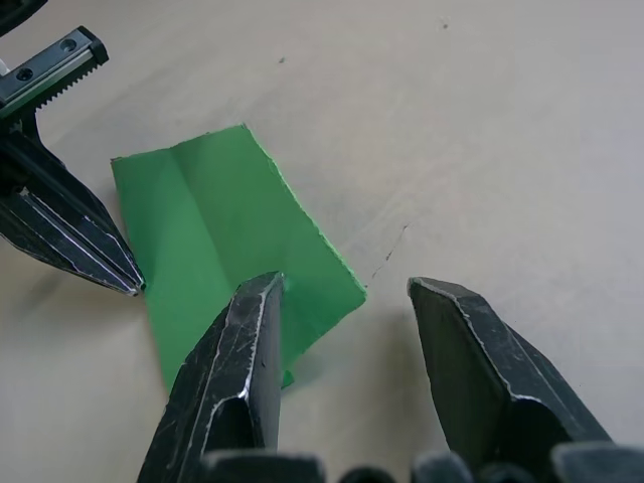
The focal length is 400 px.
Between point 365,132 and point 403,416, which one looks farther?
point 365,132

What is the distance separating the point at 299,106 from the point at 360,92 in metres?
0.028

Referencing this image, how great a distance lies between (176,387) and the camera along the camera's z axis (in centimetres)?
6.3

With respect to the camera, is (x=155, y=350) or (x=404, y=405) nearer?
(x=404, y=405)

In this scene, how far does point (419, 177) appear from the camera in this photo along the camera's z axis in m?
0.134

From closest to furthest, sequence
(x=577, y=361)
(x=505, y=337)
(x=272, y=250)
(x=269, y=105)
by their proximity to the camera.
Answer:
(x=505, y=337) → (x=577, y=361) → (x=272, y=250) → (x=269, y=105)

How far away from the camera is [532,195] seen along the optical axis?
0.117 metres

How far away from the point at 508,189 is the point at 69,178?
151mm

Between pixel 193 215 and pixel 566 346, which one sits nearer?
pixel 566 346

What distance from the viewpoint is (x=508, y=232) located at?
0.114 m

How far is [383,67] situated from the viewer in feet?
0.541

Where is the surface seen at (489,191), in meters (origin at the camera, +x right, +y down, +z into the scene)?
(0.052, -0.015, 0.122)

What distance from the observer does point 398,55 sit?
165mm

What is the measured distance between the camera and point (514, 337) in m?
0.069

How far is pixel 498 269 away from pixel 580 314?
22 mm

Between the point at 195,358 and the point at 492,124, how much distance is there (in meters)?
0.118

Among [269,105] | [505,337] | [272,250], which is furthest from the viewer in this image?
[269,105]

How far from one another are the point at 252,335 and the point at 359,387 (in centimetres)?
4.4

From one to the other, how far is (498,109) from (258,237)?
3.65 inches

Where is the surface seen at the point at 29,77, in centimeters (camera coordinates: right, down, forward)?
(-10.0, -5.5, 13.3)

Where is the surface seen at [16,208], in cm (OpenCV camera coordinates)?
(-10.5, -1.0, 13.4)

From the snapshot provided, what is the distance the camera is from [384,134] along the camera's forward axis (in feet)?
0.488

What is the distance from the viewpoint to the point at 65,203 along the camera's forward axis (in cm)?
13.7
